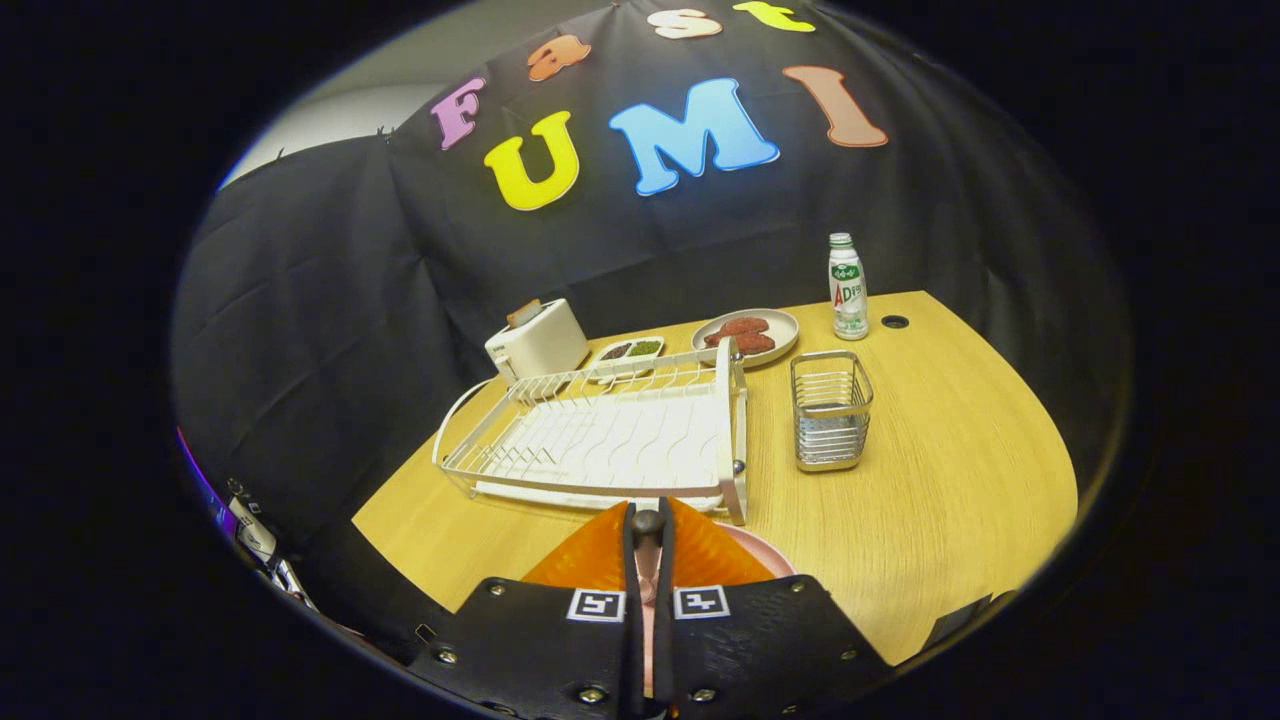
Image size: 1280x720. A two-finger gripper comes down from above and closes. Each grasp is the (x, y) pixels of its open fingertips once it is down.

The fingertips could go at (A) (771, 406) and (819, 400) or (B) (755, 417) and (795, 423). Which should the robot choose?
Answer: A

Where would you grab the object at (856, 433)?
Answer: [[788, 432], [871, 431]]

